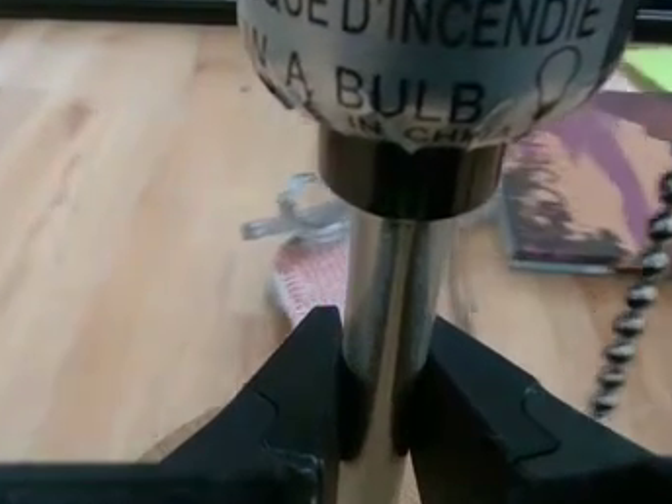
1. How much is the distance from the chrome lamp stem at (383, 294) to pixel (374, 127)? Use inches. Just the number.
0.9
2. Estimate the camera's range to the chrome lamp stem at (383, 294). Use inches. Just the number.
3.0
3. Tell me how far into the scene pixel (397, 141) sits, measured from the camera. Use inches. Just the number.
2.6
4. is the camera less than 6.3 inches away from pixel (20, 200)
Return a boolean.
false
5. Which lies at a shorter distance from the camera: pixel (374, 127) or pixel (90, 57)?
pixel (374, 127)
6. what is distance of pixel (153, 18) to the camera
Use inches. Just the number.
19.4
